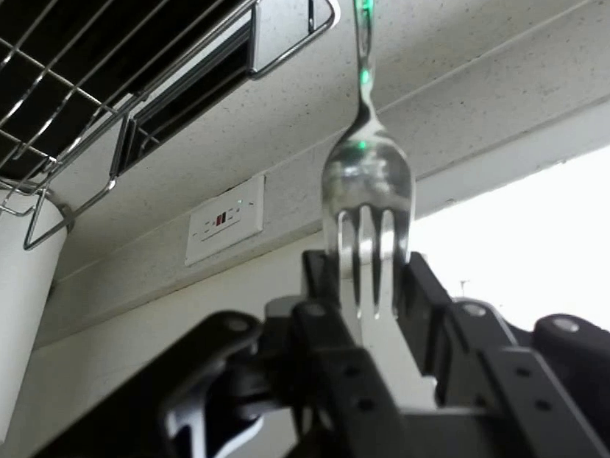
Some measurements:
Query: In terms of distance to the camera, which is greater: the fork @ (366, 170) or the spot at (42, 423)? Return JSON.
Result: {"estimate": "spot at (42, 423)"}
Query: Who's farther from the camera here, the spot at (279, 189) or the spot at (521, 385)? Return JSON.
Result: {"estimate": "spot at (279, 189)"}
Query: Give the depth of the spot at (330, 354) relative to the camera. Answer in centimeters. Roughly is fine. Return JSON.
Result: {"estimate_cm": 10}
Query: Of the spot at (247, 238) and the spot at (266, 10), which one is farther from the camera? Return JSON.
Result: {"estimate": "spot at (247, 238)"}
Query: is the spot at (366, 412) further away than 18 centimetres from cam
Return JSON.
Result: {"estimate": false}
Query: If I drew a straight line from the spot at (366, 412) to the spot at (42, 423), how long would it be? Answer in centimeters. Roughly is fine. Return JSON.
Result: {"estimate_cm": 76}
